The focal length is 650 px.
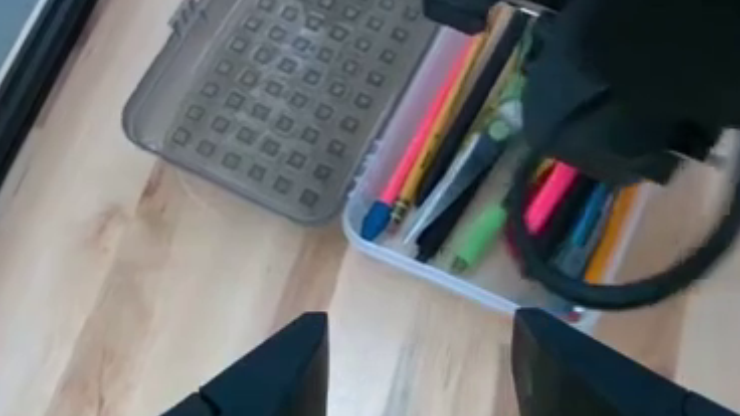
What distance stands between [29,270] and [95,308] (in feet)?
0.17

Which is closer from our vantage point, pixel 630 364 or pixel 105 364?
pixel 630 364

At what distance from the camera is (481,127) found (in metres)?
0.36

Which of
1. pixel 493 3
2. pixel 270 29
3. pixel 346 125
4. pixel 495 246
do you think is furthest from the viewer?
pixel 270 29

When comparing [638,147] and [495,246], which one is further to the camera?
[495,246]

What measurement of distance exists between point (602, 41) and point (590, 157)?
2.65 inches

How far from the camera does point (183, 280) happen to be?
364 mm

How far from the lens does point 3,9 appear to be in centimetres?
160.5

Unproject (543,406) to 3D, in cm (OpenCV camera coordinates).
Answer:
(2.4, 2.8, 9.1)

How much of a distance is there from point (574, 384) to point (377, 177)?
0.29m

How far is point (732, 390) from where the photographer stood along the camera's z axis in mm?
307

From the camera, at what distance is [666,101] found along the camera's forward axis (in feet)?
0.54

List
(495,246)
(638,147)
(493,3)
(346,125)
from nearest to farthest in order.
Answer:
(638,147) < (493,3) < (495,246) < (346,125)

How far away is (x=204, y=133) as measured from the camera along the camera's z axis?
39.7 centimetres

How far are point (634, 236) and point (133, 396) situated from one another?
279mm

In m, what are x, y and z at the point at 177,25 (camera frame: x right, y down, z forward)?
(-0.125, -0.118, 0.424)

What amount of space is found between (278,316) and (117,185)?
0.436 feet

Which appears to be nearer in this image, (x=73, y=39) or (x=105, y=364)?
(x=105, y=364)

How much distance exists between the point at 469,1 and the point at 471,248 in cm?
13.0

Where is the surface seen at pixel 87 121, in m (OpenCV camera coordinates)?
(-0.179, -0.055, 0.413)

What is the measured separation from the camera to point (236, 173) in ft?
1.26

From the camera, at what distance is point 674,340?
31.9 centimetres

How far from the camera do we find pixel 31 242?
38.5cm
